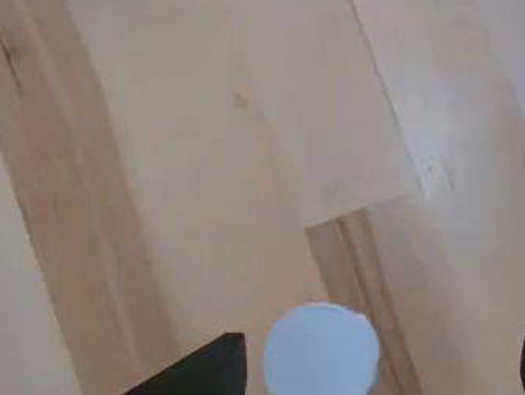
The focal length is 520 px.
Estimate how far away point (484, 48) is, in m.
0.185
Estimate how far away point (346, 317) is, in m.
0.118
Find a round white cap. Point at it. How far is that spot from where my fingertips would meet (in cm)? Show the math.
Where the fingertips would meet: pixel (385, 352), depth ≈ 10.9 cm
Round white cap: pixel (320, 359), depth ≈ 11.6 cm
Ahead = object depth - fingertip depth = 11.6 - 10.9 = 0.7 cm
Right of the fingertips ≈ -1.4 cm
Down from the fingertips ≈ 0.3 cm
Straight-line distance = sqrt(ahead^2 + right^2 + down^2) = sqrt(0.7^2 + (-1.4)^2 + 0.3^2) = 1.6 cm
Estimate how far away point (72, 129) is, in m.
0.179
